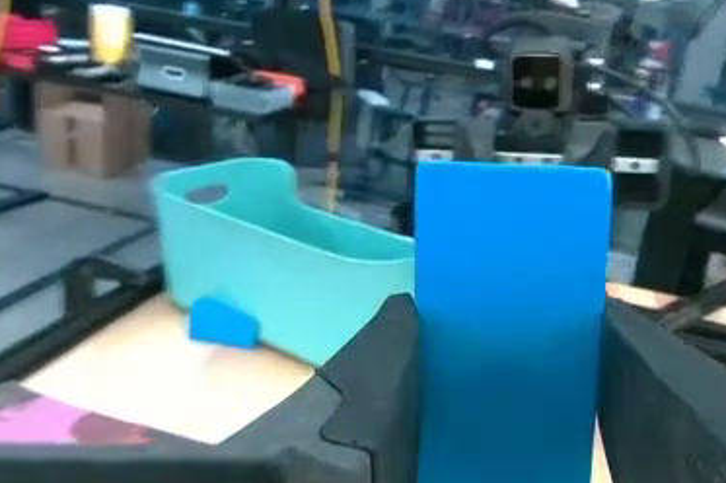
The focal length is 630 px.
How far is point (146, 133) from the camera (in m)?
3.552
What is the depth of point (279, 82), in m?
2.027
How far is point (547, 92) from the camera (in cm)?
46.4
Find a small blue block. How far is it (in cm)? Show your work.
Location: (222, 326)
Edges: (191, 316), (257, 328)
Size in the image = √((257 - 191)² + (328 - 316)²) = 67 px
Real size ≈ 5.9 cm
Distance = focal length × real size / size in the image = 630 × 5.9 / 67 = 55.5 cm
